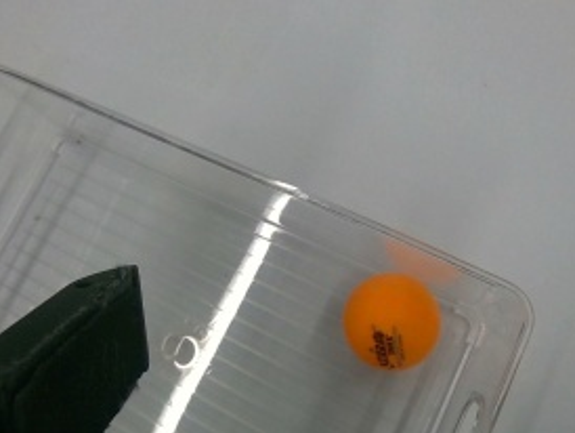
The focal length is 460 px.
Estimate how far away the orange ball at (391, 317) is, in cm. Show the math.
Actual size ≈ 3.8 cm
Edges: (391, 272), (391, 368)
Size in the image = 368 − 272 = 96 px
Depth = focal length × actual size ÷ size in the image = 460 × 3.8 ÷ 96 = 18.2 cm
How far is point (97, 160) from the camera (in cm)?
26.4
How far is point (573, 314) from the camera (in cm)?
20.9
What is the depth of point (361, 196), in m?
0.23
